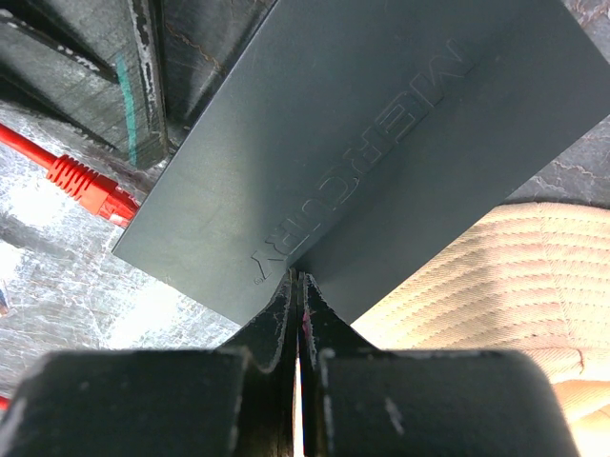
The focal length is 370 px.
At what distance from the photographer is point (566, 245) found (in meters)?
0.156

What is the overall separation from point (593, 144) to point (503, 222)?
45mm

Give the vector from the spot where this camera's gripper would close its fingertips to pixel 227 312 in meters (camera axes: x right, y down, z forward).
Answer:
(-0.031, 0.015, 0.013)

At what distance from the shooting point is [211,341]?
20.9cm

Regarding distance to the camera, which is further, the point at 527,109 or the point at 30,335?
the point at 30,335

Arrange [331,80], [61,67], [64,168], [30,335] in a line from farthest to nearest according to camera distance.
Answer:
[30,335]
[64,168]
[331,80]
[61,67]

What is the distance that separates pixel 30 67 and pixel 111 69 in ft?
0.061

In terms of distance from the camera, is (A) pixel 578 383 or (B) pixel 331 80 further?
(A) pixel 578 383

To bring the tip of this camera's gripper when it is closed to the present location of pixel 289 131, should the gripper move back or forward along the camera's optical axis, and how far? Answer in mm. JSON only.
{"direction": "back", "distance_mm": 28}

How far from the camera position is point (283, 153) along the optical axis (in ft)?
0.408

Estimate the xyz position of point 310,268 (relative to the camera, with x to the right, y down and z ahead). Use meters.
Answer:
(0.003, 0.015, 0.149)

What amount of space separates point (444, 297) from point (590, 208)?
0.074 metres

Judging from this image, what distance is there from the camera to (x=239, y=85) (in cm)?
11.3

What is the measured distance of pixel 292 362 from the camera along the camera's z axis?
68 millimetres

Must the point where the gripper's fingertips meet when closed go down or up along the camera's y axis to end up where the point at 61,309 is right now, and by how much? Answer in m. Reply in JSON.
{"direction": "down", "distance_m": 0.023}

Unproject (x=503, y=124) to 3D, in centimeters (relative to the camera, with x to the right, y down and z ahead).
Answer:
(6.4, -3.3, 11.7)

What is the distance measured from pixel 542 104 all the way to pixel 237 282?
4.87 inches

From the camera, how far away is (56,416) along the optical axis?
0.030 metres

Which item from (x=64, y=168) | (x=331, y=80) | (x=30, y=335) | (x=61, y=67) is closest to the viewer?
(x=61, y=67)

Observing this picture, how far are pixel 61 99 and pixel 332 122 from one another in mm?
76

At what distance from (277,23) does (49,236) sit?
0.146 metres

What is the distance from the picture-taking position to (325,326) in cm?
9.3

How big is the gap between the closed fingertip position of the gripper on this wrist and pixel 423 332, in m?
0.058

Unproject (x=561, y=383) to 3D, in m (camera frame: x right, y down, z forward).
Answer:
(0.099, 0.059, 0.141)

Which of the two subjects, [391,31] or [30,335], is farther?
[30,335]

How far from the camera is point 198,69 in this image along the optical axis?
13.4 cm

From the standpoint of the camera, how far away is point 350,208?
0.135 m
